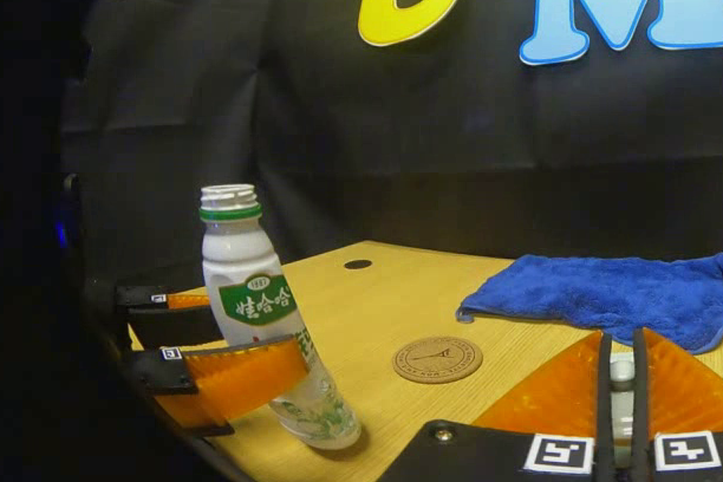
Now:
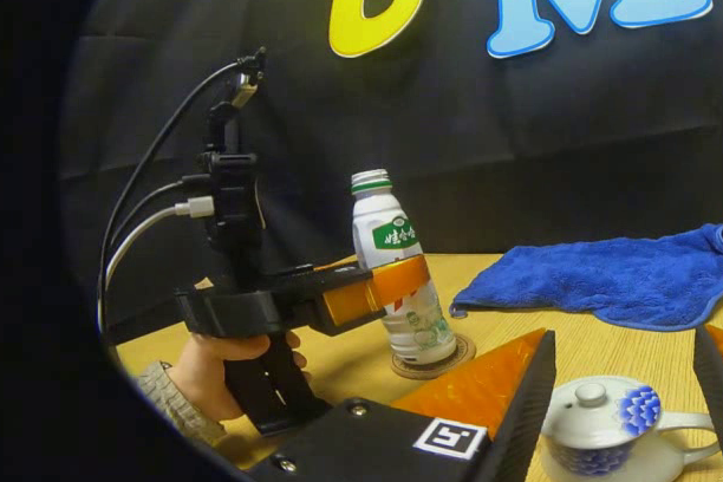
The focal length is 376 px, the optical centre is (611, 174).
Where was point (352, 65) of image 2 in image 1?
[380, 54]
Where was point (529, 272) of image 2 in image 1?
[540, 283]
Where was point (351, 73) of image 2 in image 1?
[378, 62]
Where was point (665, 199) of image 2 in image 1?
[680, 221]
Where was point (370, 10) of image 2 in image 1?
[403, 0]
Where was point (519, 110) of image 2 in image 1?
[545, 119]
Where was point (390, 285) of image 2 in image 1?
moved
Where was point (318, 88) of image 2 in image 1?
[342, 72]
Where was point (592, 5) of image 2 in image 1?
[630, 21]
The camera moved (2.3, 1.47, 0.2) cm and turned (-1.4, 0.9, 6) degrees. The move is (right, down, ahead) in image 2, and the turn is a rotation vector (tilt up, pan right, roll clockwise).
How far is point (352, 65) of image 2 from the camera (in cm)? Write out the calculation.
Match in image 1: (380, 54)
Lens distortion: too large to triangulate
Estimated depth ≈ 62.8 cm
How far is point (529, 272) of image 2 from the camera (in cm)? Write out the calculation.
Match in image 1: (540, 283)
Lens distortion: too large to triangulate
Estimated depth ≈ 44.9 cm
